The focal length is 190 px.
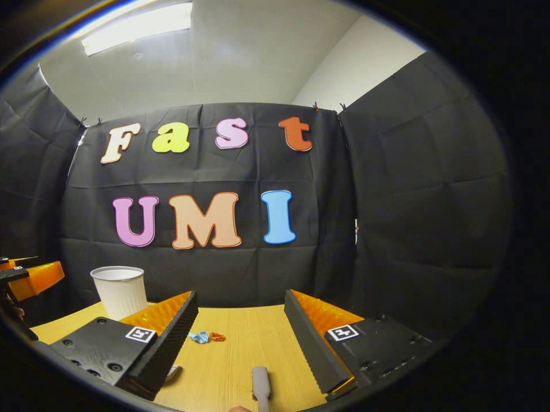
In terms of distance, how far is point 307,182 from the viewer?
121.5 cm

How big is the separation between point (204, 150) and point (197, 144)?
2.92 inches

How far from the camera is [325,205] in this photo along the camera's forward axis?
3.997 ft

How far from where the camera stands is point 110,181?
33.74 inches

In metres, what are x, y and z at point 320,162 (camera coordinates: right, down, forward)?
(0.334, -0.346, 1.256)

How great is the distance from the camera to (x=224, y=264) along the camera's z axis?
0.949m

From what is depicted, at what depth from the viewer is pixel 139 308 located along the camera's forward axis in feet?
1.468

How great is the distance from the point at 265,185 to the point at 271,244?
0.407m

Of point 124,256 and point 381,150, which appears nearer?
point 124,256

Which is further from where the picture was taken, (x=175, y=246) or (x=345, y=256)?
(x=345, y=256)

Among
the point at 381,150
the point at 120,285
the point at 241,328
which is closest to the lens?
the point at 120,285

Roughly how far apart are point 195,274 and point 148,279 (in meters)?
0.308

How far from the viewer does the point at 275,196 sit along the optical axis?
1113mm

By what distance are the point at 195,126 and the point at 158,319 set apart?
4.373 ft

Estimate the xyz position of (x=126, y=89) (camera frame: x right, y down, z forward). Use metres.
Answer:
(-2.054, -2.066, 1.486)

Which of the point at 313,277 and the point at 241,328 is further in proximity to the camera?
the point at 313,277

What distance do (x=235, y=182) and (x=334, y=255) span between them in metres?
0.862

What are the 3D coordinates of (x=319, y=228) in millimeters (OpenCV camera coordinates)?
(297, 163, 1167)

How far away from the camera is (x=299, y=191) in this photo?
1.180 meters

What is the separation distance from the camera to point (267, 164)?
45.15 inches

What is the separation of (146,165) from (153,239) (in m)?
0.560

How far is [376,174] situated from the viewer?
1158 millimetres

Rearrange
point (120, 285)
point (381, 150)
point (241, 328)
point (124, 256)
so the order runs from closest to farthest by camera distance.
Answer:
point (120, 285) → point (241, 328) → point (124, 256) → point (381, 150)
